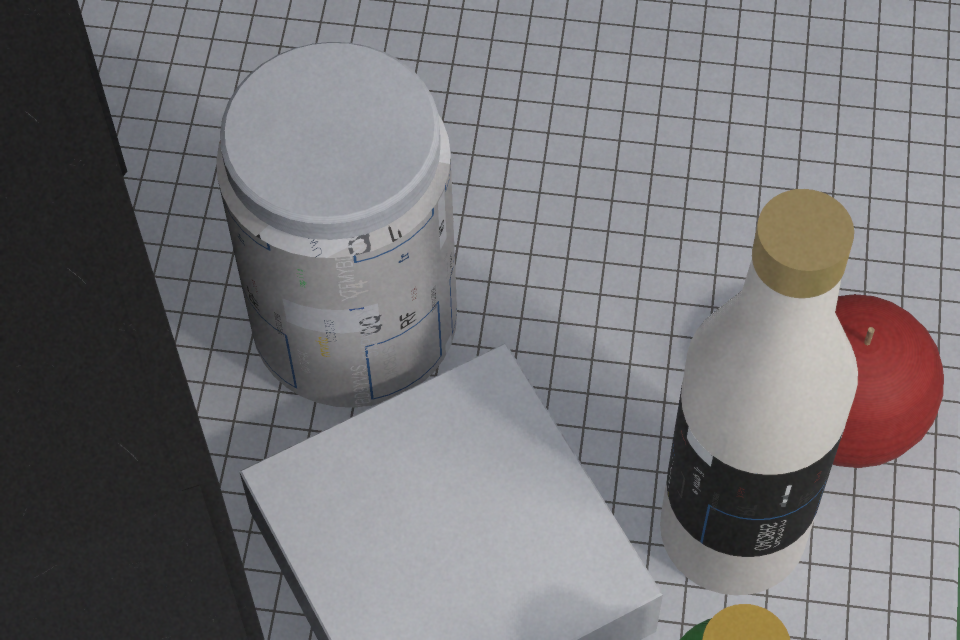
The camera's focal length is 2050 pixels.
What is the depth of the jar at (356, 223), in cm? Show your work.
Physical size ≈ 8.5 cm
Edge pixels: (229, 230), (452, 219)
Apparent size = √((452 - 229)² + (230 - 219)²) = 223 px
Depth = focal length · physical size / apparent size = 2050 · 8.5 / 223 = 78.1 cm
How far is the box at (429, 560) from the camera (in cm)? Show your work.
Physical size ≈ 12.3 cm
Edge pixels: (307, 619), (592, 482)
Apparent size = √((592 - 307)² + (619 - 482)²) = 316 px
Depth = focal length · physical size / apparent size = 2050 · 12.3 / 316 = 79.8 cm
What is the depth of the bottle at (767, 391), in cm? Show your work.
Physical size ≈ 5.8 cm
Edge pixels: (685, 365), (847, 417)
Apparent size = √((847 - 685)² + (417 - 365)²) = 170 px
Depth = focal length · physical size / apparent size = 2050 · 5.8 / 170 = 69.9 cm
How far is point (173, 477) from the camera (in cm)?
53.9
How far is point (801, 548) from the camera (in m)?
0.812
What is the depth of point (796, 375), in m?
0.682
